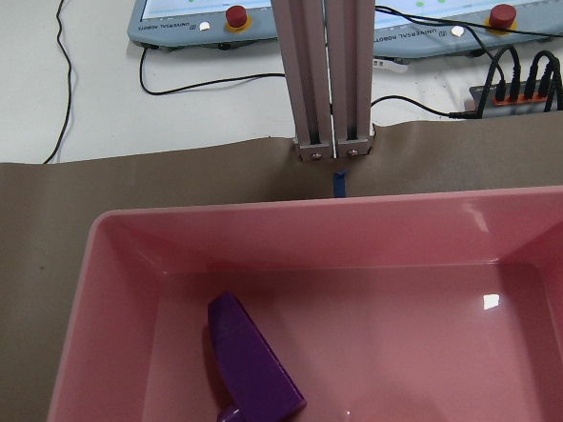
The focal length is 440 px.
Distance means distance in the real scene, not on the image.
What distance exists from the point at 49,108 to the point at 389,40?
49.7 cm

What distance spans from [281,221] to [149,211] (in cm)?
8.9

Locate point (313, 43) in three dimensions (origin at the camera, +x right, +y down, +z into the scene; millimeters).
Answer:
(21, -110, 288)

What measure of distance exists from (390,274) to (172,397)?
0.192m

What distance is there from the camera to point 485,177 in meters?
0.377

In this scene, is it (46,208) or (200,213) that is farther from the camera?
(46,208)

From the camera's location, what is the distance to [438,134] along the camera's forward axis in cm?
40.2

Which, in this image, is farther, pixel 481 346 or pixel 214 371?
pixel 214 371

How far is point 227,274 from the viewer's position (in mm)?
372

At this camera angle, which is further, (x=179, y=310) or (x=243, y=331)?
(x=179, y=310)

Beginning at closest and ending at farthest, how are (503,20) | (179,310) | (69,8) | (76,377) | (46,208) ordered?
(76,377), (179,310), (46,208), (503,20), (69,8)

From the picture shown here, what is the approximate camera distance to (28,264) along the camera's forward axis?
1.341 feet

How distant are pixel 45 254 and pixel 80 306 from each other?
17.0 centimetres

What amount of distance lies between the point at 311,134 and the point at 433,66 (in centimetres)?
28.7

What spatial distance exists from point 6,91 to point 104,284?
1.807 ft

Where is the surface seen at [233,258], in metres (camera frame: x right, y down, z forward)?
(-0.038, 0.038, 0.351)

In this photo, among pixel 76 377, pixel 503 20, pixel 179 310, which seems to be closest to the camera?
pixel 76 377

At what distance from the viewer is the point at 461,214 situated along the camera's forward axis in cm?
28.3

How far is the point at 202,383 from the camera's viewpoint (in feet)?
1.097

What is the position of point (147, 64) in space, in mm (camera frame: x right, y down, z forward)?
(-203, -222, 662)

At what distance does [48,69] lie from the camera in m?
0.693

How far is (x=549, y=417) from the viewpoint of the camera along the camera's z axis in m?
0.291

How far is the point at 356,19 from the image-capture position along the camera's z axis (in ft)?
0.899
